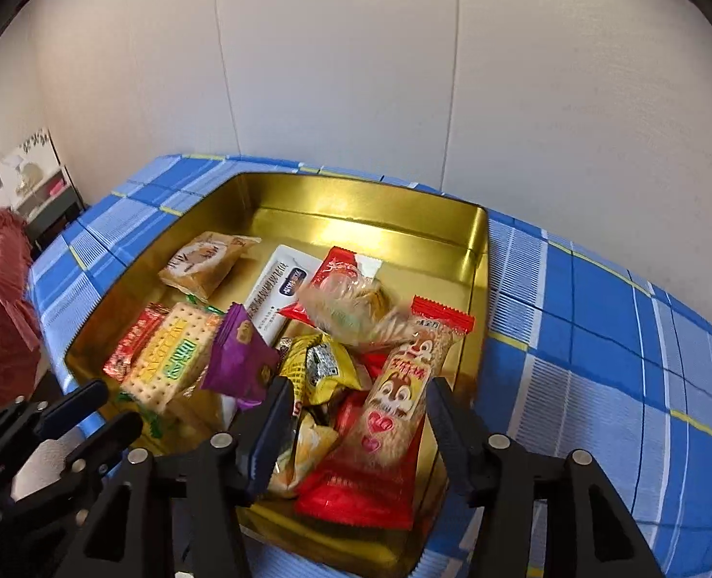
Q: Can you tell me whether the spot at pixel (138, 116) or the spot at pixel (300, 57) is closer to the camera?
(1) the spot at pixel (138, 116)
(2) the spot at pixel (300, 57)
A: 2
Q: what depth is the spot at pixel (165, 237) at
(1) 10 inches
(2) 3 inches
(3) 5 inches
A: 1
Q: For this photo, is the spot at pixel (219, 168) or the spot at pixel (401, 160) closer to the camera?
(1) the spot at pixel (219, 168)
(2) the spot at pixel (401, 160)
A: 2
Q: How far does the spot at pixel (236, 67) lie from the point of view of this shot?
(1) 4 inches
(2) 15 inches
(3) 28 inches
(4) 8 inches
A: 2
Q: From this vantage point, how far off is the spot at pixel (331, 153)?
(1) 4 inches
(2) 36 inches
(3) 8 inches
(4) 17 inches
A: 4
